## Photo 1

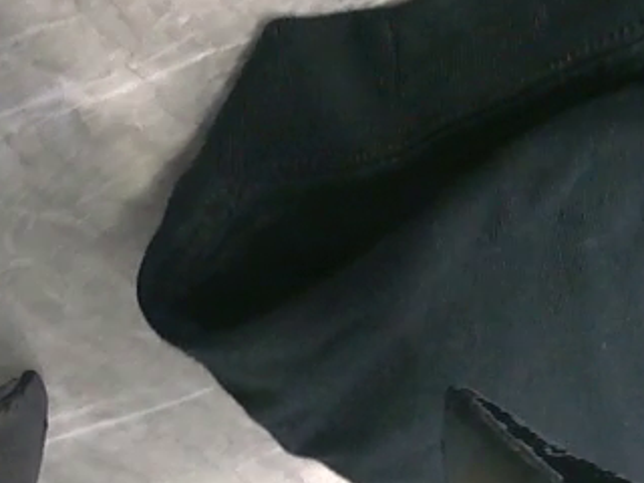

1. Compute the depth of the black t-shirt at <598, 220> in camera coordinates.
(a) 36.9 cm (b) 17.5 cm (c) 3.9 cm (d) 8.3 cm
(b) 17.5 cm
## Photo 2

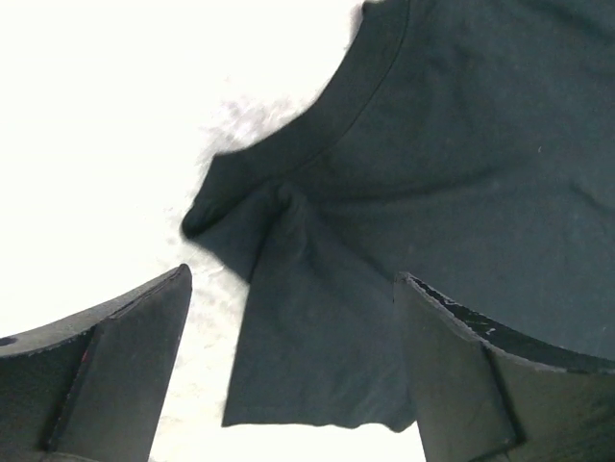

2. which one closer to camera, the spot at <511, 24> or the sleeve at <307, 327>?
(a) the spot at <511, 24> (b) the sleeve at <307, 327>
(a) the spot at <511, 24>
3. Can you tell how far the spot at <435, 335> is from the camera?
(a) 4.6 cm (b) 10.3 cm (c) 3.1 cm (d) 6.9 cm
(b) 10.3 cm
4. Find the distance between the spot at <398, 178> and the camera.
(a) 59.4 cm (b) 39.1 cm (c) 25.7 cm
(c) 25.7 cm
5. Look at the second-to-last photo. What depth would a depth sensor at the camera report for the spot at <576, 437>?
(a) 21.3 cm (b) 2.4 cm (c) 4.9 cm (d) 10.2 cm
(a) 21.3 cm
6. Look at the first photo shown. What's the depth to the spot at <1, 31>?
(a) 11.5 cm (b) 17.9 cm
(a) 11.5 cm
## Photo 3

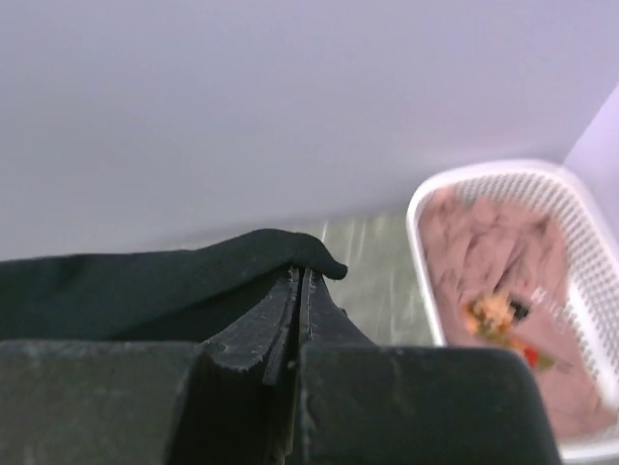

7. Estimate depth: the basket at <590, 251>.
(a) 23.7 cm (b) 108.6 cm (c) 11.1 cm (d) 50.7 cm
(d) 50.7 cm
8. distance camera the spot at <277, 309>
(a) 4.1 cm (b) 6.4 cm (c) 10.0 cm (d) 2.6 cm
(c) 10.0 cm
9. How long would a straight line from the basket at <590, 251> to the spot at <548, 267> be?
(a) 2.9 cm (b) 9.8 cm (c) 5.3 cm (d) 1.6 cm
(c) 5.3 cm
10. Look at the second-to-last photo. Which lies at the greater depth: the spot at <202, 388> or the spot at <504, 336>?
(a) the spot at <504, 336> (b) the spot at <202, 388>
(b) the spot at <202, 388>
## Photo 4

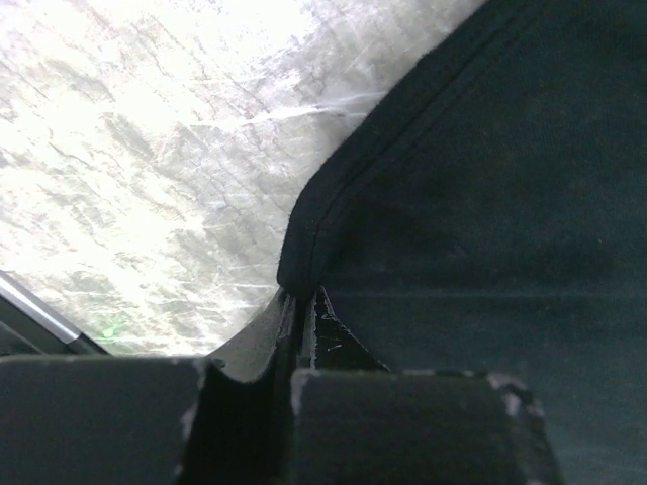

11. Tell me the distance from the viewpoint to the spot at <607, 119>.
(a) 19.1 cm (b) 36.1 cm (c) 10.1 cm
(c) 10.1 cm
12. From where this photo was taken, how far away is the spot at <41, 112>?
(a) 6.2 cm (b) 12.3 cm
(b) 12.3 cm
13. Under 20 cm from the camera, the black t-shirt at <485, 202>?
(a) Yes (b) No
(a) Yes
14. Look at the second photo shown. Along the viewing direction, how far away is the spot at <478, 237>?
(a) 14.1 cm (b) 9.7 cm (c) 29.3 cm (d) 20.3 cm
(c) 29.3 cm
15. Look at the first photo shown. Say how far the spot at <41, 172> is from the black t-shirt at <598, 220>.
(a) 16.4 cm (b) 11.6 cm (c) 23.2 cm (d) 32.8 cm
(b) 11.6 cm
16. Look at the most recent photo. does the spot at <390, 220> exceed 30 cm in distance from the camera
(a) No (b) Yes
(a) No
